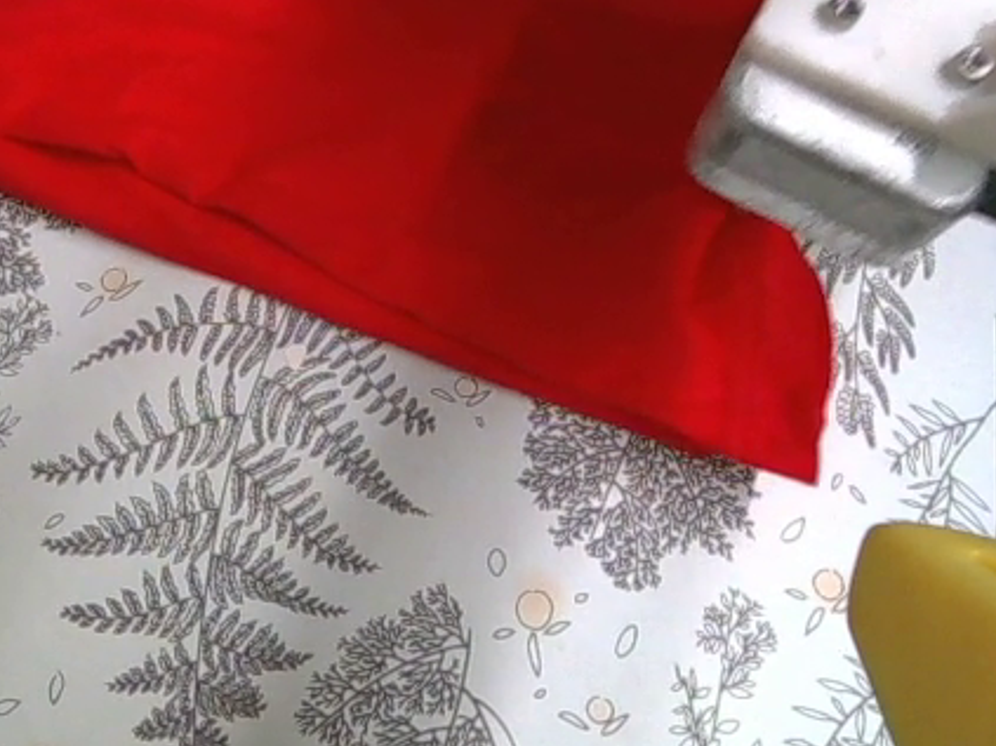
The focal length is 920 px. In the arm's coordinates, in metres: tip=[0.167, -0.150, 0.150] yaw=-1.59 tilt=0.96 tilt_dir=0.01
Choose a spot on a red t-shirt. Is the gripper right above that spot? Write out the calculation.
Red t-shirt: at (229, 97)
Spot straight below the gripper: (416, 672)
Gap right in the image ≈ -0.051 m
Gap up in the image ≈ 0.159 m
Image right, in the arm's axes = (cos(yaw), sin(yaw)) = (cos(-1.59), sin(-1.59)) = (-0.019, -1.000)
Image up, in the arm's axes = (-sin(yaw), cos(yaw)) = (1.000, -0.019)
Move = gap right × image right + gap up × image up = -0.051 × (-0.019, -1.000) + 0.159 × (1.000, -0.019) = (0.160, 0.048) m
Target = tip + move = (0.167, -0.150) + (0.160, 0.048) = (0.327, -0.102) m
Distance to move = √(0.160² + 0.048²) = 0.167 m
Lined up (within 0.02 m)? 0.167 ≥ 0.02, so no
